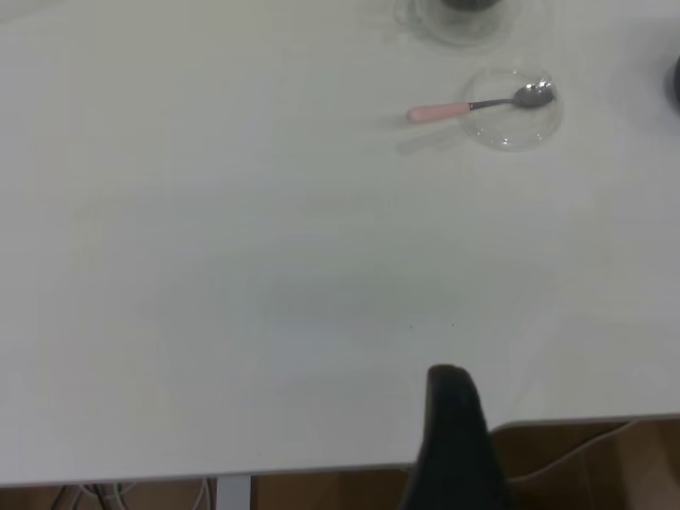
Q: Distance from camera to the spot at pixel (475, 97): does it exceed 1 m?
A) Yes
B) No
A: B)
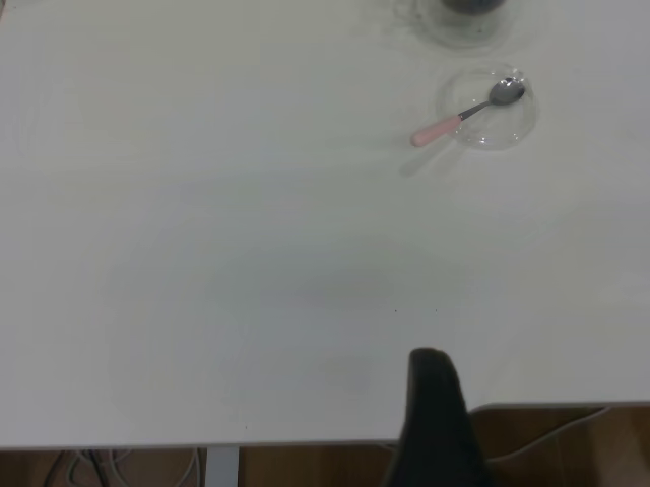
Q: Distance from camera to the lid seen at (493, 112): does it exceed 0.2 m?
A) No
B) Yes
A: B)
